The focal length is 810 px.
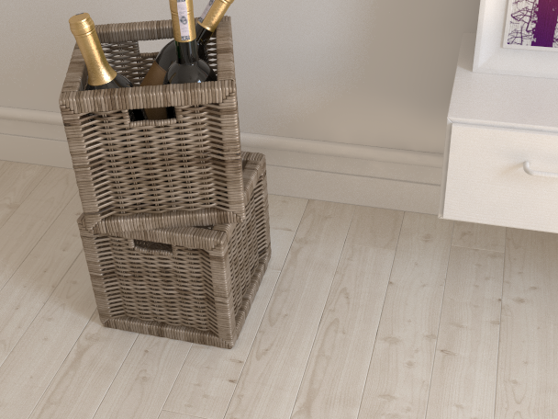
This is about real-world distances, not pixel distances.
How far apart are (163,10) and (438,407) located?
98 centimetres

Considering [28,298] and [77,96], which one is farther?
[28,298]

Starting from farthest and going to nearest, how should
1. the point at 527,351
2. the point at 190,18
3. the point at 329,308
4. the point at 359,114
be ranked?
the point at 359,114, the point at 329,308, the point at 527,351, the point at 190,18

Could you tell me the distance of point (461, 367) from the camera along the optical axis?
1.49m

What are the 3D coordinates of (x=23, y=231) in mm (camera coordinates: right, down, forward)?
(-587, 49, 1851)

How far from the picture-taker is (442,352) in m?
1.51

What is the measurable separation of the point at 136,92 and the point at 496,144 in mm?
585

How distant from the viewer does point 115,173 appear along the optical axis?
1340 mm

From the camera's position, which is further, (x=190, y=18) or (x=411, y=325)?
(x=411, y=325)

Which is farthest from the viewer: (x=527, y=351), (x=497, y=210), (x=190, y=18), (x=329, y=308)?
(x=329, y=308)

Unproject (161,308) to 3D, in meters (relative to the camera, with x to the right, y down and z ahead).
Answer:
(-0.22, 0.19, 1.53)

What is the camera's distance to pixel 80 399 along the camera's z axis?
4.78 feet

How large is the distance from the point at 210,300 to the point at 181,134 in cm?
34

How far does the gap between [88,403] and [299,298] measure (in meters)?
0.46

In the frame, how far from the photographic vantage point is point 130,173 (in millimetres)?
1358

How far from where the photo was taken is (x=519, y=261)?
1.70 m

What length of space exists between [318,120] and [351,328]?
48 cm

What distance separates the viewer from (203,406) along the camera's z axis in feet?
4.71

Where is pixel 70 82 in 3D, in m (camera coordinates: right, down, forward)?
(-0.33, -0.20, 1.28)

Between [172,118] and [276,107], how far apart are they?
51cm

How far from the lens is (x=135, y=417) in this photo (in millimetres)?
1421

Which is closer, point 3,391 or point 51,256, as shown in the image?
point 3,391

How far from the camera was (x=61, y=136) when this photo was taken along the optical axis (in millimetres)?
1996
